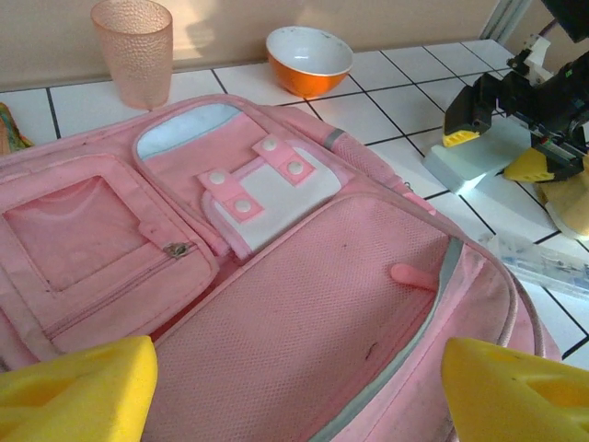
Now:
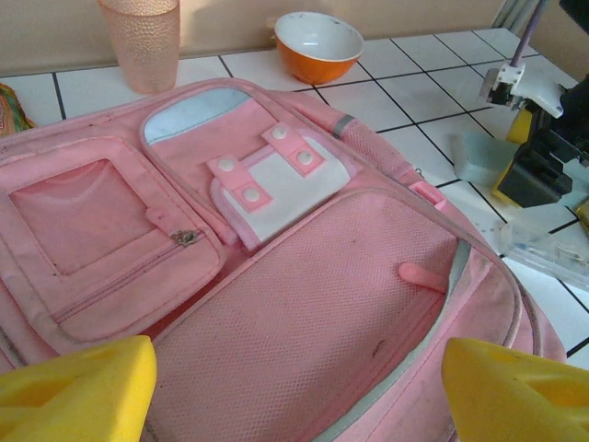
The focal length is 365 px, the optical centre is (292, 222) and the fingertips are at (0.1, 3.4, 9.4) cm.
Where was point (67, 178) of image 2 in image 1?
[61, 195]
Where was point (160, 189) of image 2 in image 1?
[153, 203]
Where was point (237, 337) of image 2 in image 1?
[228, 345]
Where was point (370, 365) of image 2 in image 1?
[363, 368]
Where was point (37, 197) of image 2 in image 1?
[30, 215]
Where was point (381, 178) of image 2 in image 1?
[372, 184]
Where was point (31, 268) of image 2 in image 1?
[24, 285]
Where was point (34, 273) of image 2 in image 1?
[27, 289]
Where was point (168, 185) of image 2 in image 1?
[161, 199]
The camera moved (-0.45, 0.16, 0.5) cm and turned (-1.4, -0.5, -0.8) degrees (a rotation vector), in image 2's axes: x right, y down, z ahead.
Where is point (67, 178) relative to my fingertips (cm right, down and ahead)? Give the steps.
In image 1: (61, 195)
Lens distortion: small
Without the rotation = (61, 195) rotated by (1.4, 0.5, 0.8) degrees = (65, 183)
Disparity in y = 183 - 178 = 5 px, too small to triangulate
Estimated depth ≈ 25.2 cm
Right of the camera ≈ -15.7 cm
Down from the camera ≈ -3.1 cm
Offset = (right, down, depth) - fingertips = (-15.7, -3.1, 25.2) - (0.1, 3.4, 9.4) = (-15.8, -6.5, 15.8) cm
Between the fingers? no
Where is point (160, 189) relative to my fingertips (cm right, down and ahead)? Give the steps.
In image 1: (153, 203)
Lens distortion: small
Without the rotation = (153, 203) rotated by (1.4, 0.5, 0.8) degrees = (157, 192)
Disparity in x = 157 - 160 = -3 px, too small to triangulate
Estimated depth ≈ 26.1 cm
Right of the camera = (x - centre x) × depth / focal length = (160 - 292) × 26.1 / 365 = -9.4 cm
Down from the camera = (y - centre y) × depth / focal length = (189 - 222) × 26.1 / 365 = -2.4 cm
Offset = (right, down, depth) - fingertips = (-9.4, -2.4, 26.1) - (0.1, 3.4, 9.4) = (-9.5, -5.8, 16.7) cm
Between the fingers? no
